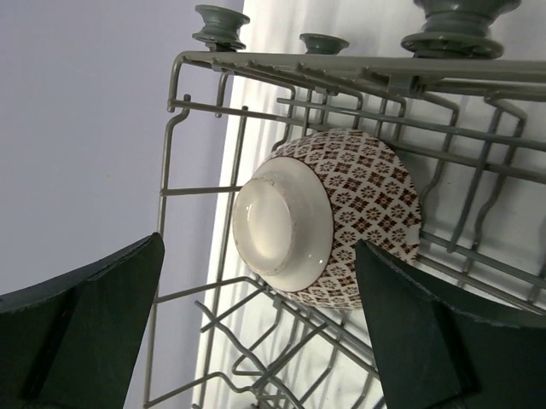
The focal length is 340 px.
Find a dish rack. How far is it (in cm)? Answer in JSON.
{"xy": [440, 132], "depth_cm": 17.7}
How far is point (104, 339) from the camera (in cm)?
9.9
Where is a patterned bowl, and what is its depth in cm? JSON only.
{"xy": [334, 187], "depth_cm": 16.6}
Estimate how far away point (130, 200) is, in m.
0.29
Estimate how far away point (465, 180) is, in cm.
17.1
